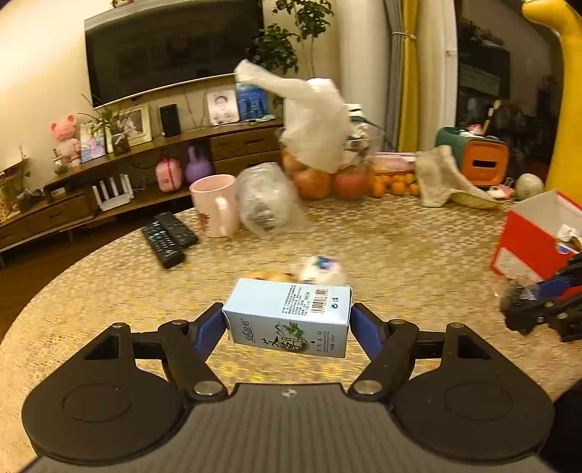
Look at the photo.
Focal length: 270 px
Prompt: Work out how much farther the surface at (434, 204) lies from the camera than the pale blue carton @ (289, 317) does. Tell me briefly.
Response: Just about 40.7 centimeters.

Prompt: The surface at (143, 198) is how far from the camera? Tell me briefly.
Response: 152.4 centimeters, roughly.

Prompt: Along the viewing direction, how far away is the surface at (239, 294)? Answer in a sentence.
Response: That's 14.4 centimeters.

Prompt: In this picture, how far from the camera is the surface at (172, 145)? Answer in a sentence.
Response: It's 138.7 centimeters away.

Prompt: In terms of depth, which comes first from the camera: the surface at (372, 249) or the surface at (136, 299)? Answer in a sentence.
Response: The surface at (136, 299) is closer.

